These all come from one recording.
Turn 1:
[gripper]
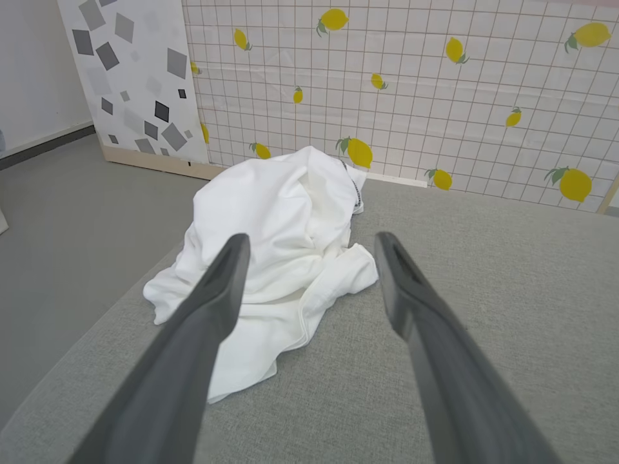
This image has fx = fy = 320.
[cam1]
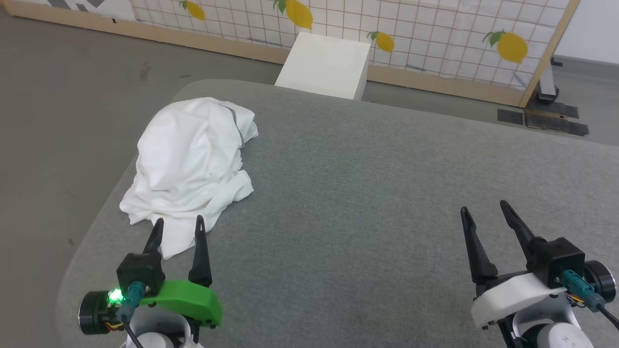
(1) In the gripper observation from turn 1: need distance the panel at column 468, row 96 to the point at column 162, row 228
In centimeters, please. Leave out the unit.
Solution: 97.9
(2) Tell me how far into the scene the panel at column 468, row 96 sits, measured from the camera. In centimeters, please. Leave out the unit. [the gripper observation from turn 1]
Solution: 80.4
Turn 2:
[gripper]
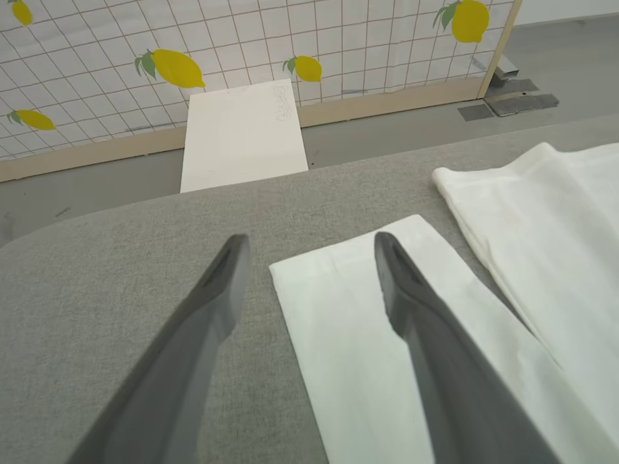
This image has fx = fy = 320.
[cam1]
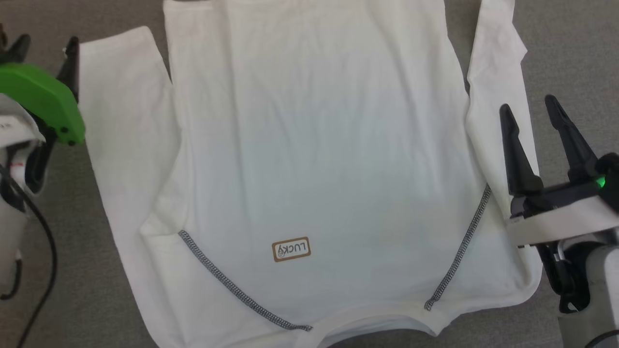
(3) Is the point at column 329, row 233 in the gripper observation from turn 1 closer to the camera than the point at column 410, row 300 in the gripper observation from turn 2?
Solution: nope
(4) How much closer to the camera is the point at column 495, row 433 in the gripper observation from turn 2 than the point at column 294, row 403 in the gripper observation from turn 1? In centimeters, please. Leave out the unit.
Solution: 16.5
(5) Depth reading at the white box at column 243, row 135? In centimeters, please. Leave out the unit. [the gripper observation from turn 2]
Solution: 57.7
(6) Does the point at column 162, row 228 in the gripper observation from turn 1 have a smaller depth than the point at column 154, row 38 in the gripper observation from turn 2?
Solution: nope
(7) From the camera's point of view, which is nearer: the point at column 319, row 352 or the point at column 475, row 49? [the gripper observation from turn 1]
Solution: point at column 319, row 352
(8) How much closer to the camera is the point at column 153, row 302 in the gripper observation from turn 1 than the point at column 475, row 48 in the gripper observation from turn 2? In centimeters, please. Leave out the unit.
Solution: 37.6
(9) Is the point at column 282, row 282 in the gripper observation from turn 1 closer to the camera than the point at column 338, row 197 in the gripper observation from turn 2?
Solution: nope
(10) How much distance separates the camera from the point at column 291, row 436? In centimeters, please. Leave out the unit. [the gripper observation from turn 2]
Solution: 14.6
